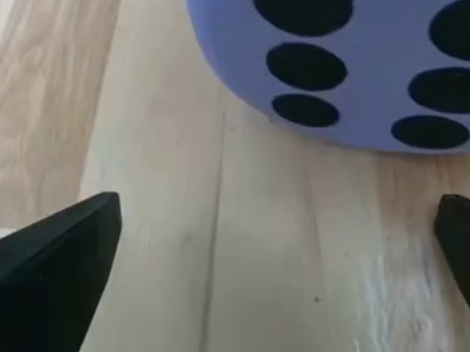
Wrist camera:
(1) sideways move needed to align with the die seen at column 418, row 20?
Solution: To be in line with the die seen at column 418, row 20, the fingertips should slide 17 mm to the right.
